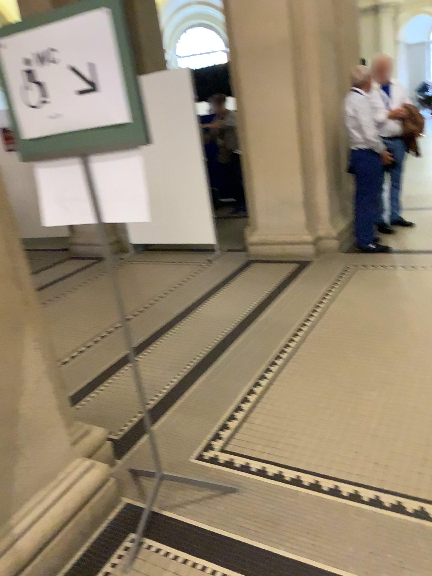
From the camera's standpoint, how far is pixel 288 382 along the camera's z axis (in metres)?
2.69

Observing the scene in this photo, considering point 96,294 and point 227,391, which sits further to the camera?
point 96,294

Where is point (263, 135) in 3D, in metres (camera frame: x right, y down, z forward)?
(0.44, -1.43, 4.54)

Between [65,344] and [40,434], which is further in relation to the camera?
[65,344]

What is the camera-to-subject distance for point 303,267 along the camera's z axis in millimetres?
4473

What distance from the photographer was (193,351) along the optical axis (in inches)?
127

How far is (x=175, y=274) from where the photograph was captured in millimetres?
4836

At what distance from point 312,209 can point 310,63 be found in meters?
1.33

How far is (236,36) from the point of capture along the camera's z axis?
433 cm

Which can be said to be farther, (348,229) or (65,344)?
(348,229)

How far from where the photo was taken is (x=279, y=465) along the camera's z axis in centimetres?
209

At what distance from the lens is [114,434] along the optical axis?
2.47 m

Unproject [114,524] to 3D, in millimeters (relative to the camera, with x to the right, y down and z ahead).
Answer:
(-411, 959, 1931)

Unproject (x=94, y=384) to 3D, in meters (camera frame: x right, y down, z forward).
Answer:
(-0.76, 0.61, 2.96)

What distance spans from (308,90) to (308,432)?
3303 mm

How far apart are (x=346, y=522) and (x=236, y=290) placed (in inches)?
102

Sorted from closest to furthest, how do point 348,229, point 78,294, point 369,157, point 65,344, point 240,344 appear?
1. point 240,344
2. point 65,344
3. point 369,157
4. point 78,294
5. point 348,229

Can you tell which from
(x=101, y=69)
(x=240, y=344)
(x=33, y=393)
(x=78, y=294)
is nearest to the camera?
(x=101, y=69)

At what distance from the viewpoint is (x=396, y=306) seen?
3.41 m

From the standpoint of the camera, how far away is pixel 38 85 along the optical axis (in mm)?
1460

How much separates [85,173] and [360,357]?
1.96m

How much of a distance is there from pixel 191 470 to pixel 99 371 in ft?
3.97

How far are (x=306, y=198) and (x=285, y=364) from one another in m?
2.31
